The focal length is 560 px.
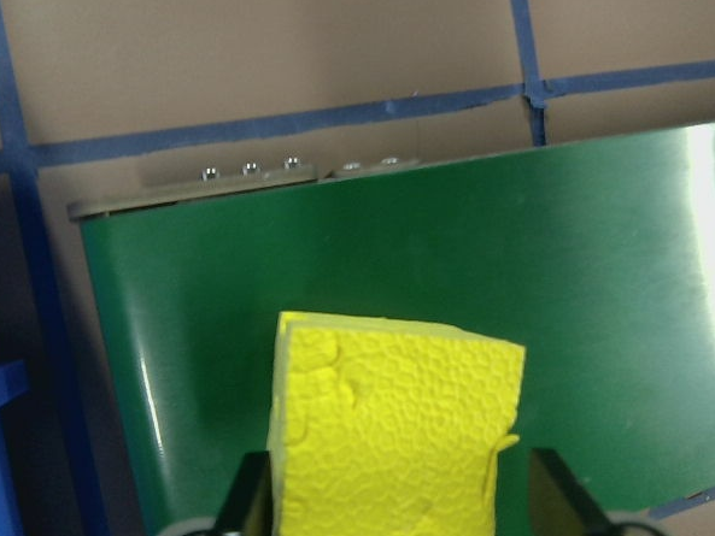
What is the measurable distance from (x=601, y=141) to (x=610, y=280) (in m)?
0.054

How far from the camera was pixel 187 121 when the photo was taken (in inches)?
9.72

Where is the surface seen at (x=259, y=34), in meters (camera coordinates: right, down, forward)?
(-0.044, -0.105, 0.253)

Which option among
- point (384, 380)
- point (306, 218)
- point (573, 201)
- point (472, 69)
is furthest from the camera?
point (472, 69)

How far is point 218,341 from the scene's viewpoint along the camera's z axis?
187 mm

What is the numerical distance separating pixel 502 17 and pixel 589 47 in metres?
0.050

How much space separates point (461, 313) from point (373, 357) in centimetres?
7.7

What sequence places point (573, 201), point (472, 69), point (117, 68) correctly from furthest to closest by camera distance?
point (472, 69), point (117, 68), point (573, 201)

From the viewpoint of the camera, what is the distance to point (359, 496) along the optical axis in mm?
135

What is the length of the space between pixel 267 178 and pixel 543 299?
11.2 centimetres

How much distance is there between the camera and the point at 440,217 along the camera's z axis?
0.202 metres

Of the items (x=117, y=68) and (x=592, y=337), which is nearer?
(x=592, y=337)

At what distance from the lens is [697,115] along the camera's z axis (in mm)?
302

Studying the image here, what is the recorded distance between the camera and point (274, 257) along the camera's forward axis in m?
0.190

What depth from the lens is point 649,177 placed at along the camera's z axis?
22.1 cm

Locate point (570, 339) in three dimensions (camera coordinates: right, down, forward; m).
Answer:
(0.082, 0.027, 0.215)

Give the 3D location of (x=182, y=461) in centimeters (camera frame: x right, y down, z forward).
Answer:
(-5.8, 6.5, 18.5)

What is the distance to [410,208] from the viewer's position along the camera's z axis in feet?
0.656

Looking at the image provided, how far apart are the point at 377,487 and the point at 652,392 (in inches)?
5.63

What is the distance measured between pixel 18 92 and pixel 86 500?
17.6 cm

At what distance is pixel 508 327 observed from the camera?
0.209m

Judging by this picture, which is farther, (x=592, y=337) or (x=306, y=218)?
(x=592, y=337)

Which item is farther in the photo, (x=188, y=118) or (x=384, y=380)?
(x=188, y=118)
